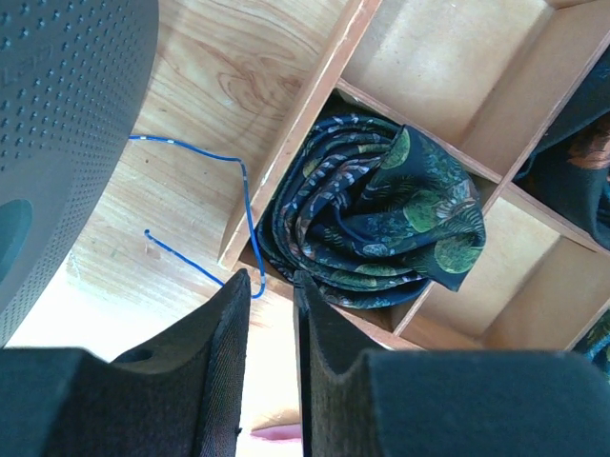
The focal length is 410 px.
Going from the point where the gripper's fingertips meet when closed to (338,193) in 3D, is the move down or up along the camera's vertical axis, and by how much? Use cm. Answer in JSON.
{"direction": "up", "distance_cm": 3.2}

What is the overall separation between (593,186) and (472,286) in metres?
0.099

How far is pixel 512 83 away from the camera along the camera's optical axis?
7.81 inches

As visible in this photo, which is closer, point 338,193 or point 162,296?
point 338,193

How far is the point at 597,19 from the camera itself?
0.166m

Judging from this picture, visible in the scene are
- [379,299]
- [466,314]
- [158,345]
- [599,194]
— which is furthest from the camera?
[466,314]

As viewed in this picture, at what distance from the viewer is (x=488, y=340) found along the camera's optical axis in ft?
0.823

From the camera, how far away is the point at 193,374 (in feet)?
0.197

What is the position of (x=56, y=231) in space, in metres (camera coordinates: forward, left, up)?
(0.153, 0.096, -0.001)

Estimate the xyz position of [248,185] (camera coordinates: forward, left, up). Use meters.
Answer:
(0.209, 0.029, 0.022)

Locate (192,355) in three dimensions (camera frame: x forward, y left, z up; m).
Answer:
(0.071, 0.020, -0.022)

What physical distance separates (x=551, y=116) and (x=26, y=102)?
0.179 meters

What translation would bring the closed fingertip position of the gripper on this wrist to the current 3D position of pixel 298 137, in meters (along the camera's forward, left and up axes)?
(0.010, -0.009, 0.054)

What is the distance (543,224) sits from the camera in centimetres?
23.0

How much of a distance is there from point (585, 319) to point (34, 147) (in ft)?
0.787

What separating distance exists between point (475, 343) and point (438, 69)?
0.161 meters

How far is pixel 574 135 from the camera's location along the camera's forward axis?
0.164 metres

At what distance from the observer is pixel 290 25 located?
18.9cm

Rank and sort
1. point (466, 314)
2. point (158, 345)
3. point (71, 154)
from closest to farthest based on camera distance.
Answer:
point (158, 345)
point (71, 154)
point (466, 314)

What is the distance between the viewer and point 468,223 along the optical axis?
149 mm

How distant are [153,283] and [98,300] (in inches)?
1.30

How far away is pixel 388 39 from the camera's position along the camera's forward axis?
0.192m

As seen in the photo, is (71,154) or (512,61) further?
(512,61)

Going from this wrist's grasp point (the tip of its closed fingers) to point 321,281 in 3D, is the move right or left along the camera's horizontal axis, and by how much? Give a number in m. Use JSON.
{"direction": "right", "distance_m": 0.019}

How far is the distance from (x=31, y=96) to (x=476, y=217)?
0.455 ft

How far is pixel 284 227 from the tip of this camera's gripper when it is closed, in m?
0.029

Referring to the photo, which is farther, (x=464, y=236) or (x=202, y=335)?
(x=464, y=236)
